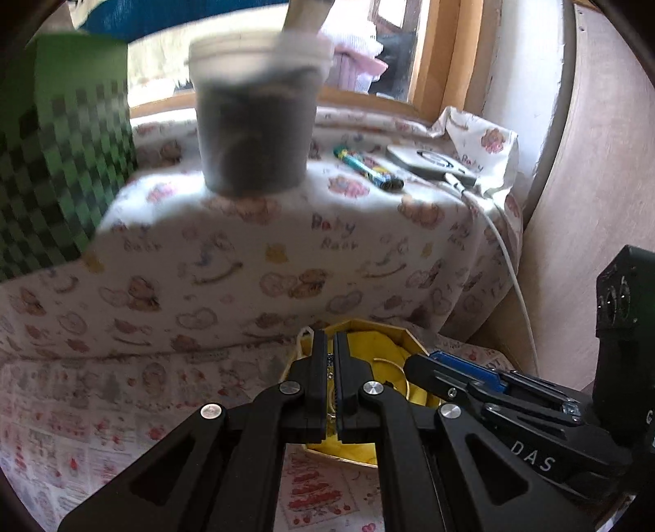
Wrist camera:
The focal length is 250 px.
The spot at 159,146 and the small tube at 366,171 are 0.19 m apart.
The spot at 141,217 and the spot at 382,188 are 0.17 m apart.
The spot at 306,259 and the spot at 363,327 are 0.08 m apart.
